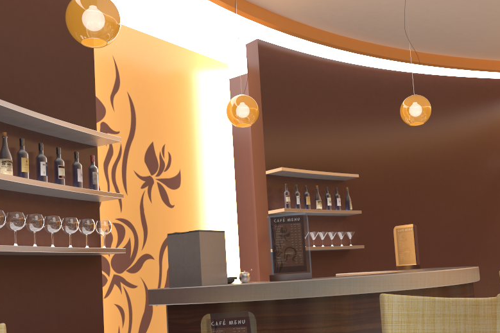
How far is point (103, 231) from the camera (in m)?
4.28
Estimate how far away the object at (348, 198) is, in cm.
697.7
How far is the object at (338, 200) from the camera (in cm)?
686.9
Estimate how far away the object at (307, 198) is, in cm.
654.3
